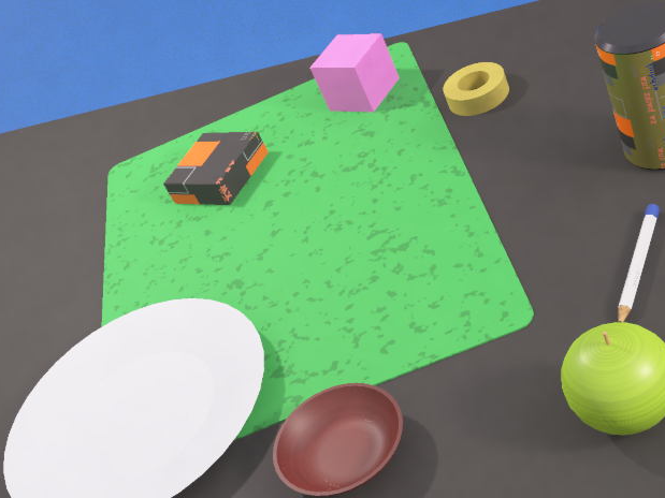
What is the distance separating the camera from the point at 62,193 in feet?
4.005

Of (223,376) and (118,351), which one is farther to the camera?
(118,351)

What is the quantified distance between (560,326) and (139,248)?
1.537 ft

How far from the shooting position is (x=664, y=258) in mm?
793

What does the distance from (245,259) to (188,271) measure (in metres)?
0.061

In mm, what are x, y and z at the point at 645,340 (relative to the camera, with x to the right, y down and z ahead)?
(194, 57, 662)

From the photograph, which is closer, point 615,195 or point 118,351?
point 615,195

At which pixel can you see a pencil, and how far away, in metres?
(637, 262), 0.787 metres

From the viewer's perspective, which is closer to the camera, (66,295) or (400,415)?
(400,415)

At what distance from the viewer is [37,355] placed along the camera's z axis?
1001 millimetres

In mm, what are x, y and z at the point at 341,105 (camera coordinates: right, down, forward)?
(9, -151, 1111)

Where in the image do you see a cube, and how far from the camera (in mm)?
(355, 72), 1063 mm

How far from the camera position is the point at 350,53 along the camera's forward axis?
1.082m

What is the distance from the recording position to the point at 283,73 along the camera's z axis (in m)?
1.233

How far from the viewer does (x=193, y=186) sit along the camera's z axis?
42.05 inches

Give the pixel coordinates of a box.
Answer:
(216, 167)

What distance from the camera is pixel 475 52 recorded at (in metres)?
1.108

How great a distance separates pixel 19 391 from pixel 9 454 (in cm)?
10.2

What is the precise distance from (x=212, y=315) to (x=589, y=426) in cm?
35.3

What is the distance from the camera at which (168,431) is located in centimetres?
84.6
